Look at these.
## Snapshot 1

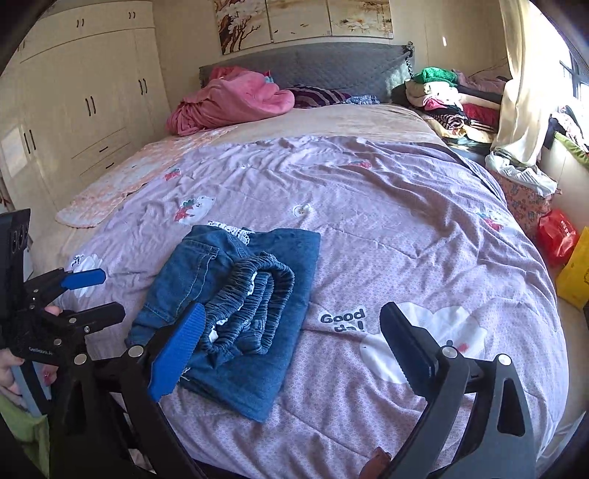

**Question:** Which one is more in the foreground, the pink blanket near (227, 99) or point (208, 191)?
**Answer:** point (208, 191)

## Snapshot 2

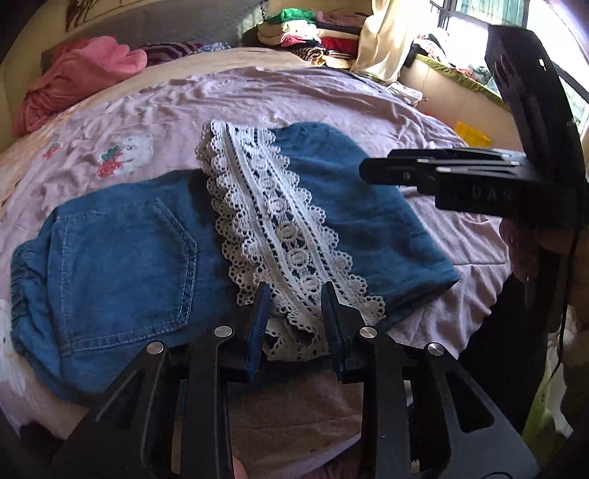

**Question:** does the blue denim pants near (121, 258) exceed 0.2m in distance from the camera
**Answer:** No.

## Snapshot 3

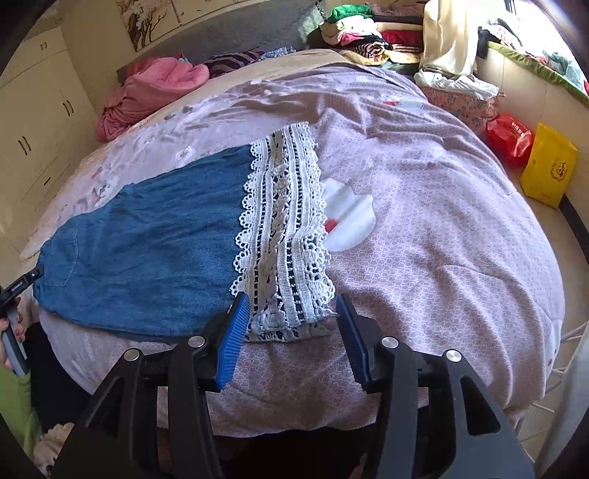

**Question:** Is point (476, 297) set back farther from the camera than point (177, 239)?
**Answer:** No.

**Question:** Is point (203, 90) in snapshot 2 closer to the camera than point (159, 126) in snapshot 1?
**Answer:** Yes.

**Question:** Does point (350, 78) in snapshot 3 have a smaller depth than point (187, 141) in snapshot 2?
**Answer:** No.

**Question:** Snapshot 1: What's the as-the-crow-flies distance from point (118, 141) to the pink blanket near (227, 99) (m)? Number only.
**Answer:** 1.67

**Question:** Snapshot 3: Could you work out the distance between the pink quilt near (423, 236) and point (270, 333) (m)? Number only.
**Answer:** 0.13

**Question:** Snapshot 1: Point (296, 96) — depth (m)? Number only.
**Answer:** 1.49

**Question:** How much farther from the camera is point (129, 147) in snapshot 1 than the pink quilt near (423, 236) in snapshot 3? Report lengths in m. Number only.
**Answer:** 1.79

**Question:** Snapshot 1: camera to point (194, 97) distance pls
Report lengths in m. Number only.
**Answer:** 1.33

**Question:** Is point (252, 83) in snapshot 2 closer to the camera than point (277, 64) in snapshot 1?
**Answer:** Yes.

